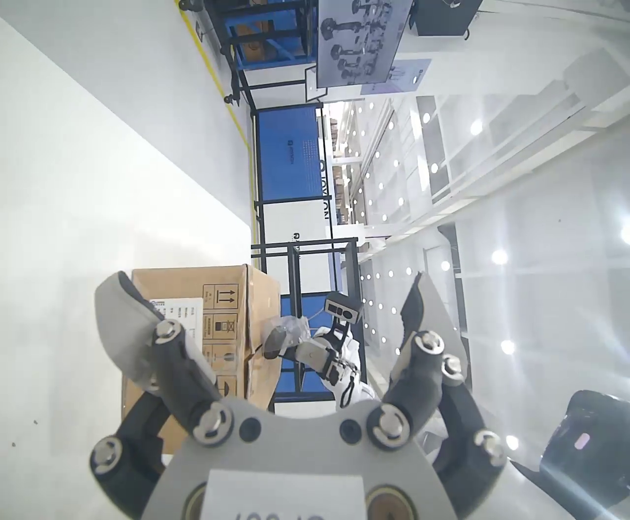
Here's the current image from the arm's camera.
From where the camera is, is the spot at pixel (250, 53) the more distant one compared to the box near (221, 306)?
Yes

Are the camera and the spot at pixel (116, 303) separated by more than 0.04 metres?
Yes

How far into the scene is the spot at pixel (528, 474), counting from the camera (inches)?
The camera is 16.7 inches from the spot at pixel (528, 474).

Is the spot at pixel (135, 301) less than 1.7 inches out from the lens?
No

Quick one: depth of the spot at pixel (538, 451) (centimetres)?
320.7 centimetres from the camera.

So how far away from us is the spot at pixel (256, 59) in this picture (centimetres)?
It's 269.8 centimetres away.

